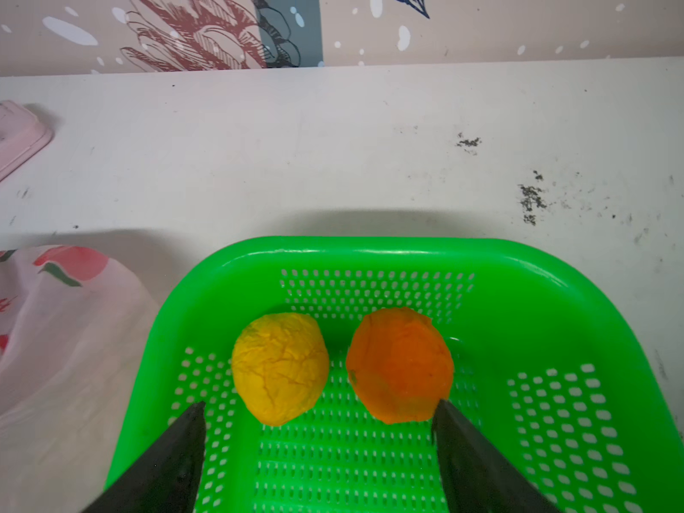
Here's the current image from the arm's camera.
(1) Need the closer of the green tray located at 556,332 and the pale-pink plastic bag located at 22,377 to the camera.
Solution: the pale-pink plastic bag
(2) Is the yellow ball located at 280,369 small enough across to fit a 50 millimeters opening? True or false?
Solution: false
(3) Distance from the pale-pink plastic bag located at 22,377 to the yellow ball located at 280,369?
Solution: 132 millimeters
